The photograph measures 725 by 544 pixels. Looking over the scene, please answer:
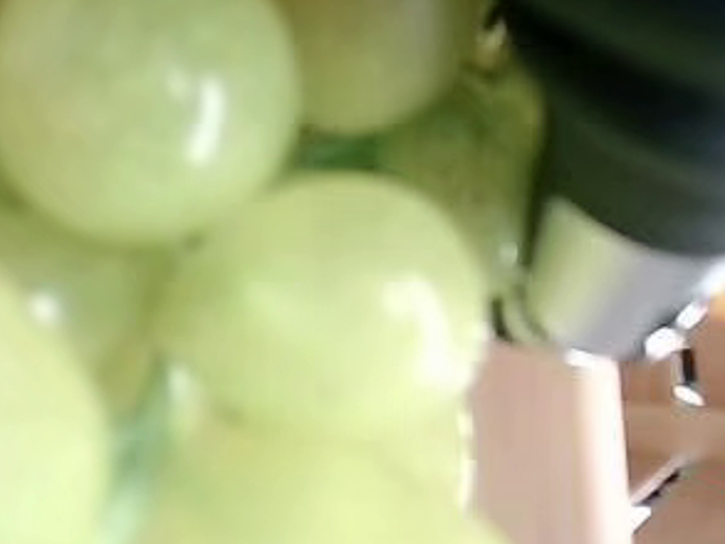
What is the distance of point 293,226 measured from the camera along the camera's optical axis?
0.222ft

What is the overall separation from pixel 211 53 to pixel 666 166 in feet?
0.121

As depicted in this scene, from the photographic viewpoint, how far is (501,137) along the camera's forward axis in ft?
0.262

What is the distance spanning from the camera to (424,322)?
0.069 metres

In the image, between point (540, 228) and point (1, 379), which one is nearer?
point (1, 379)

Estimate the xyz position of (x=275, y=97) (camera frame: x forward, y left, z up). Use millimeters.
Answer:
(65, 7, 15)

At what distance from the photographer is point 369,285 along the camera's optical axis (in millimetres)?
67

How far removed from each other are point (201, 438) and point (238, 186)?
0.079 ft

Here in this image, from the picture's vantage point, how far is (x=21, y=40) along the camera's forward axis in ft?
0.201

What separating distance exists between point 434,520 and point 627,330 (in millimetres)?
33

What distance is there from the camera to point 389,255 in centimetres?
6.8

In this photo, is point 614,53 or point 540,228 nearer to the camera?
point 614,53

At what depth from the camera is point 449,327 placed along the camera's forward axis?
7.0 centimetres

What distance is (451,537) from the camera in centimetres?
6.9

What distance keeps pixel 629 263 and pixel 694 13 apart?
29 mm

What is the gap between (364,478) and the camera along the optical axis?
0.228 feet

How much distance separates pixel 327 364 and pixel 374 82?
26 mm

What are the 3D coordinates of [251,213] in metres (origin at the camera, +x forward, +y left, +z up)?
(0.068, 0.010, 0.005)

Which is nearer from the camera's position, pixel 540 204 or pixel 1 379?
pixel 1 379

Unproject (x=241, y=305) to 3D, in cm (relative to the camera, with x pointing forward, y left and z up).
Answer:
(6.7, 1.1, -0.3)
